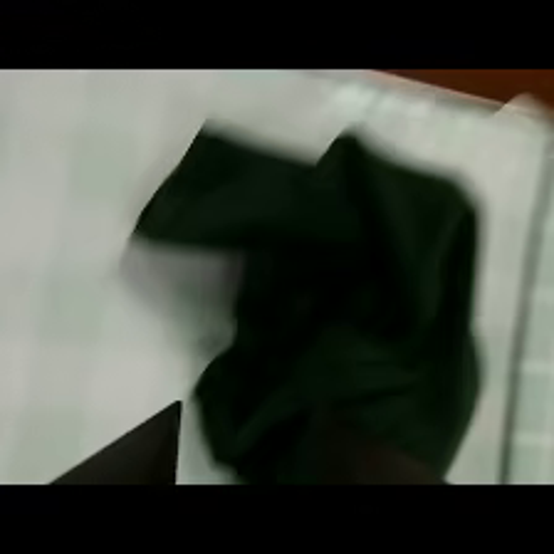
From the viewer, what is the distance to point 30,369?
36.6 cm

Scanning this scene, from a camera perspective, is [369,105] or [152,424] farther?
[369,105]

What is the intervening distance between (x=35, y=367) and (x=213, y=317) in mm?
121

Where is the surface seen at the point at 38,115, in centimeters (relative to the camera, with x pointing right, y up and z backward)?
(-13.2, 12.6, -37.1)

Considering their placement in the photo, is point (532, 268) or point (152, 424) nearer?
point (152, 424)

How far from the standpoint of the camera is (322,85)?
428 mm

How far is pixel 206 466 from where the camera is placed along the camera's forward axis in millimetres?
382

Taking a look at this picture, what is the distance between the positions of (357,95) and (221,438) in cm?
27.7

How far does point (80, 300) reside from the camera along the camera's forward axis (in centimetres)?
37.5

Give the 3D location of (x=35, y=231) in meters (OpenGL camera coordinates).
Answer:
(-0.134, 0.050, -0.371)

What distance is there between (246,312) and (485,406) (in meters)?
0.198

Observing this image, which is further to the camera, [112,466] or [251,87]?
[251,87]

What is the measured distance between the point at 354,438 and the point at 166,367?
9.43 inches

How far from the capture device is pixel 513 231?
454 mm

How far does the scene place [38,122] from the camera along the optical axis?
372 millimetres

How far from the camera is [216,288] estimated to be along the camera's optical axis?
396 mm

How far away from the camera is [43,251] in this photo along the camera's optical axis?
37.1 centimetres

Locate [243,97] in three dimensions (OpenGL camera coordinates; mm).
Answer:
(2, 152, -410)

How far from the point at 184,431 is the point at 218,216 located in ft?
0.477

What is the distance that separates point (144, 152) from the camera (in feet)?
1.267
